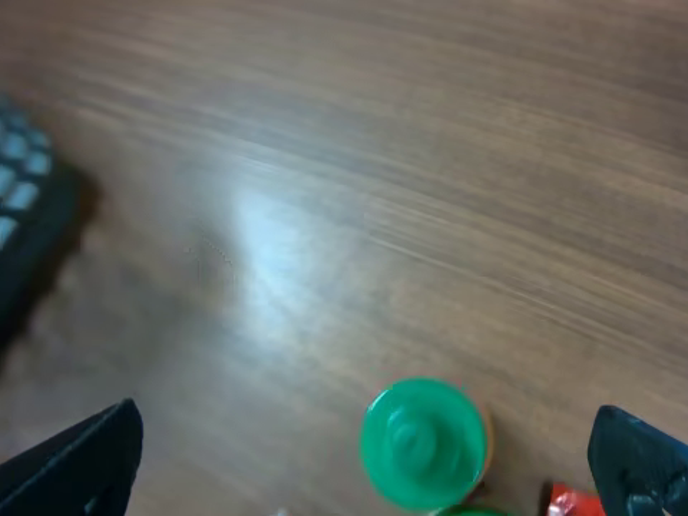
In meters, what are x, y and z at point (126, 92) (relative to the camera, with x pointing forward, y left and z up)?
(0.446, 0.204, 0.156)

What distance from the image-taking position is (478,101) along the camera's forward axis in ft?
1.179

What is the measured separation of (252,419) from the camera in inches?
12.44

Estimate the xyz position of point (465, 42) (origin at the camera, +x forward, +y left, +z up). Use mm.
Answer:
(380, -101, 180)

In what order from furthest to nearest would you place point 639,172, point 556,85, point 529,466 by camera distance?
point 556,85, point 639,172, point 529,466

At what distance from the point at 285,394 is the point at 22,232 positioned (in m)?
0.247

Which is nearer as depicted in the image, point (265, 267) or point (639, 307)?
point (639, 307)

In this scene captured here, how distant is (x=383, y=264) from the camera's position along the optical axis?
1.090 ft

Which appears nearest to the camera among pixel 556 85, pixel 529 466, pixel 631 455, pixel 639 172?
pixel 631 455

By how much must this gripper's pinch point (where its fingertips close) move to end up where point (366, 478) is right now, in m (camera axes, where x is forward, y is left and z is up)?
(0.193, -0.010, -0.102)

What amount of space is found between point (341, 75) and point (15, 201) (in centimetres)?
27.3

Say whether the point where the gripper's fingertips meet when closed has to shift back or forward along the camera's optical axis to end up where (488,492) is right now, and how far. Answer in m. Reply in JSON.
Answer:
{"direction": "forward", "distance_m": 0.175}

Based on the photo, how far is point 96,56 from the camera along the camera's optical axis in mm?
472

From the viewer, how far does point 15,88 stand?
1.583 ft

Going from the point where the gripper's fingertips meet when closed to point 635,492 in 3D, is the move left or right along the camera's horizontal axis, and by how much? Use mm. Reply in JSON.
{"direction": "right", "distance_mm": 47}

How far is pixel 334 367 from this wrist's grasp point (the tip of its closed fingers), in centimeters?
22.4

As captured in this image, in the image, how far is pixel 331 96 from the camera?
39.2cm

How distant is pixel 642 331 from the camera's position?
0.916 ft

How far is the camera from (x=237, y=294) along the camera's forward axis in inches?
13.77

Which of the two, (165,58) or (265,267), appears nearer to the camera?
(265,267)

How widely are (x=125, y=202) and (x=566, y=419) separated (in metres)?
0.374

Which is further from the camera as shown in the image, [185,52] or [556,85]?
[185,52]

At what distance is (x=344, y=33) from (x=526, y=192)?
0.218 metres

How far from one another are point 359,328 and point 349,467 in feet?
0.290

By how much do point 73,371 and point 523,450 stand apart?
0.325 meters

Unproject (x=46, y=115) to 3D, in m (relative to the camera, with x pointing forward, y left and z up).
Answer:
(0.459, 0.287, 0.138)

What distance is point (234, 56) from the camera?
0.431 metres
